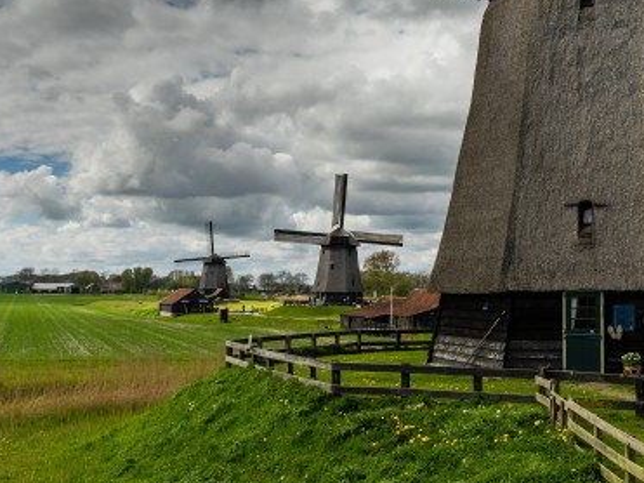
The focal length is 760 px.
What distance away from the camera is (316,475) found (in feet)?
44.5

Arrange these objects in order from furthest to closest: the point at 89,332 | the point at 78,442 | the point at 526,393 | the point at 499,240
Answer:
the point at 89,332 → the point at 78,442 → the point at 499,240 → the point at 526,393

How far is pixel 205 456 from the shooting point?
16930mm

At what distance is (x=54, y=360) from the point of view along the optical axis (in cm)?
4921

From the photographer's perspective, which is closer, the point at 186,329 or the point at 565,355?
the point at 565,355

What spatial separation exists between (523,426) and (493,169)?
8341 millimetres

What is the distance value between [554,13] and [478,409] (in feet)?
34.7

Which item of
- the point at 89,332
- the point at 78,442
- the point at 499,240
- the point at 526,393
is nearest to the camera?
the point at 526,393

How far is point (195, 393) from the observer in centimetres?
2198

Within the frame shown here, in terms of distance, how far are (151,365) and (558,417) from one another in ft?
89.1

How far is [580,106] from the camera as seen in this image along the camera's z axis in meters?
17.9

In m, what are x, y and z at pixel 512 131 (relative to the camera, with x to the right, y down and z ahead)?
(4.85, -2.80, 18.64)

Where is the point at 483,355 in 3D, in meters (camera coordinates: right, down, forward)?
(4.00, 2.80, 18.26)

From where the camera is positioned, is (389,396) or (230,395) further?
(230,395)

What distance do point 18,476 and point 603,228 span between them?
1569 centimetres

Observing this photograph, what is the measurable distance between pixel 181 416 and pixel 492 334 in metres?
8.34

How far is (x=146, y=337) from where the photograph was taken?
67.8 metres

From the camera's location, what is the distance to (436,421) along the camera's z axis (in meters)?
13.7

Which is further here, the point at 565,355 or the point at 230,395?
the point at 230,395

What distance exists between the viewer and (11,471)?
21020 millimetres

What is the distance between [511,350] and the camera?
693 inches

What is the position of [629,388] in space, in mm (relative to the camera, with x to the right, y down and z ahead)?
(6764, 3239, 15834)

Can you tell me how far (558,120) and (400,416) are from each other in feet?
28.0
